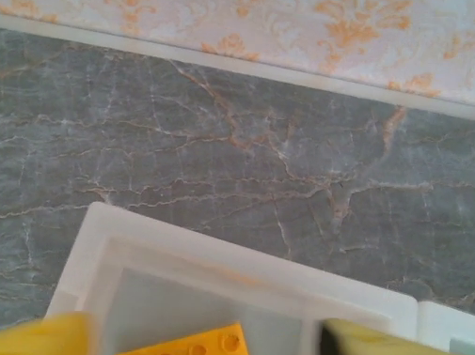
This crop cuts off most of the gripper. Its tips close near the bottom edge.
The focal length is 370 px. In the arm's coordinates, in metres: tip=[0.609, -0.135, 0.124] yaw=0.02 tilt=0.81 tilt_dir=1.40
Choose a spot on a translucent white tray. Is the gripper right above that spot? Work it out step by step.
Translucent white tray: at (140, 286)
Going straight down, the gripper lands at: (168, 336)
Gap right in the image ~ -0.015 m
Gap up in the image ~ 0.024 m
Image right, in the arm's axes = (cos(yaw), sin(yaw)) = (cos(0.02), sin(0.02)) = (1.000, 0.020)
Image up, in the arm's axes = (-sin(yaw), cos(yaw)) = (-0.020, 1.000)
Move = gap right * image right + gap up * image up = -0.015 * (1.000, 0.020) + 0.024 * (-0.020, 1.000) = (-0.015, 0.024) m
New position = tip + move = (0.609, -0.135) + (-0.015, 0.024) = (0.594, -0.111) m
Distance to move = sqrt((-0.015)**2 + 0.024**2) = 0.028 m
Lined up (within 0.02 m)? 0.028 >= 0.02, so no
